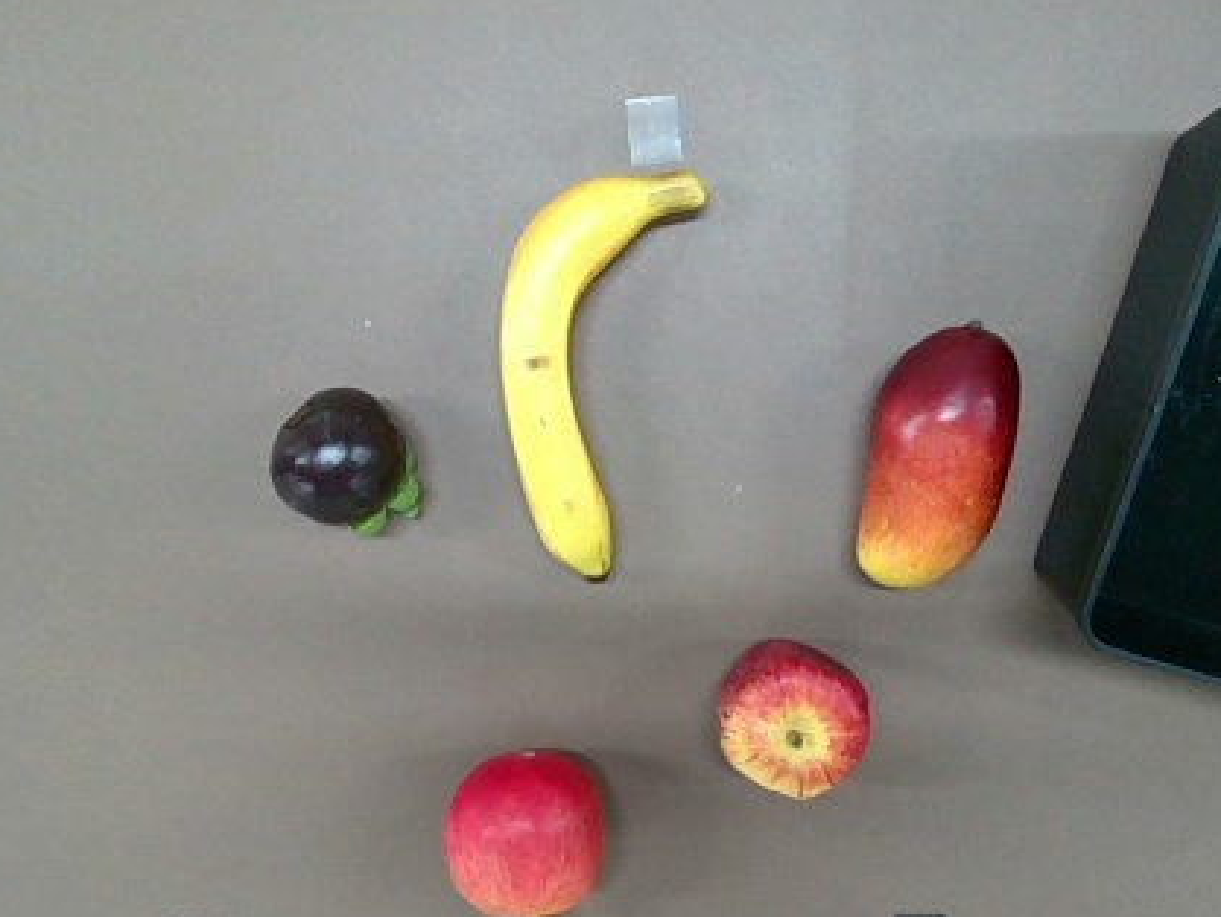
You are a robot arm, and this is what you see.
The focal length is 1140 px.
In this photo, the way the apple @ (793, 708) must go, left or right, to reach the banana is left.
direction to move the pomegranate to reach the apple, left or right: right
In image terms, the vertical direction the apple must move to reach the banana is up.
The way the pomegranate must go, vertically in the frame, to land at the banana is up.
